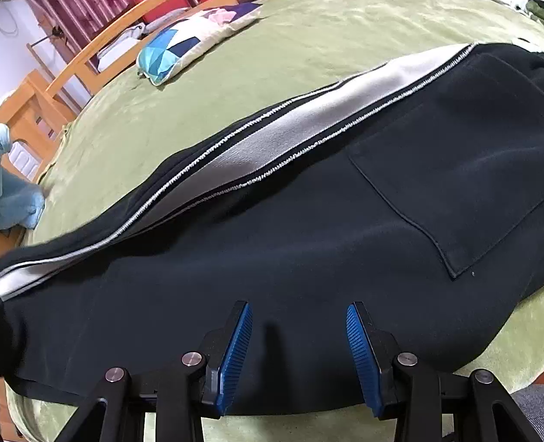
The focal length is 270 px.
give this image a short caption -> gripper over dark fabric on a pale green cover
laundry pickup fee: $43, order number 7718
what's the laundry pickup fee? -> $43
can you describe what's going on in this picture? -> a big piece of dark fabric with a light band along its edge is spread out on a pale green surface, with two dark gripper fingers with blue edges poking in from the bottom. in the background there's a colorful patterned cushion and some light wooden rails.
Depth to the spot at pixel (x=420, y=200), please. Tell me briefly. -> 154 millimeters from the camera.
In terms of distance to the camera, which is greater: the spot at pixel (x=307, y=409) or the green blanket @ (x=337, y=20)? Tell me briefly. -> I think the green blanket @ (x=337, y=20).
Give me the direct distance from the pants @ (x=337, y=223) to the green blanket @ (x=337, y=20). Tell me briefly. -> I get 520 millimeters.
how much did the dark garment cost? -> can't tell from the photo
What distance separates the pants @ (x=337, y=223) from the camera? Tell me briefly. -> Roughly 173 millimeters.
